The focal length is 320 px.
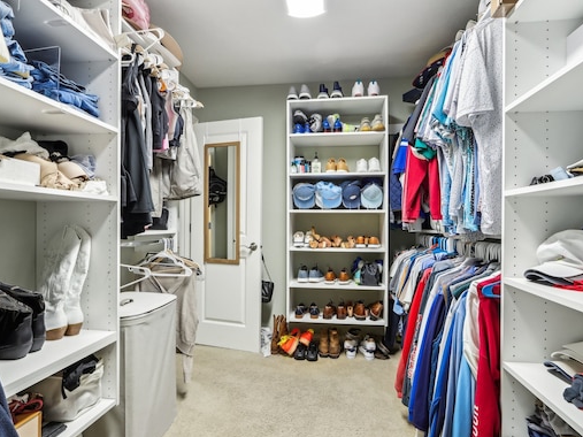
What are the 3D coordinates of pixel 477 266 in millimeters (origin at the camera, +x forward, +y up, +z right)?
(1499, -227, 878)

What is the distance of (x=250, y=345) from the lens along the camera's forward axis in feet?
8.87

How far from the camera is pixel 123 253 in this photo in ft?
6.70

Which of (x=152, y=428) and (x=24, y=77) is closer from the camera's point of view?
(x=24, y=77)

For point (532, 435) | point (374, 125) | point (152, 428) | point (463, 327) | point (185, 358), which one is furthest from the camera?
point (374, 125)

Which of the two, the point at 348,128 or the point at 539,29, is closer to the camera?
the point at 539,29

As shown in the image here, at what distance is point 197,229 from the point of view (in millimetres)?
2901

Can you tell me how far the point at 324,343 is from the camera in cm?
269

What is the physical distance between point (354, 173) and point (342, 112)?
0.68 meters

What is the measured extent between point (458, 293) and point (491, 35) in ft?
3.33

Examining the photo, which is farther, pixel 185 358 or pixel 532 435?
pixel 185 358

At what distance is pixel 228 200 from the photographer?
2.90 metres

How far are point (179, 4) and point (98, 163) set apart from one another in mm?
1209

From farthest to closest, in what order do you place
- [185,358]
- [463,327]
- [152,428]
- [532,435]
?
[185,358], [152,428], [463,327], [532,435]

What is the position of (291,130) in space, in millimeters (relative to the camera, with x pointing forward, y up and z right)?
(2853, 778, -1)

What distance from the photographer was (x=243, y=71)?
2855 mm

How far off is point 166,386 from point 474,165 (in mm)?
1819

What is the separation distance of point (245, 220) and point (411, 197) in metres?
1.42

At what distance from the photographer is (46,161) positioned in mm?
1151

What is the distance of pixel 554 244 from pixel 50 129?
6.18 ft

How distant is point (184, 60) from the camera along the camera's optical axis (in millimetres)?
2659

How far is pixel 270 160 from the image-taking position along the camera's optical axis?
3124 mm

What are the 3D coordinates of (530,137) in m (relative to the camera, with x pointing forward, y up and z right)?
(1.05, 0.26, 0.78)
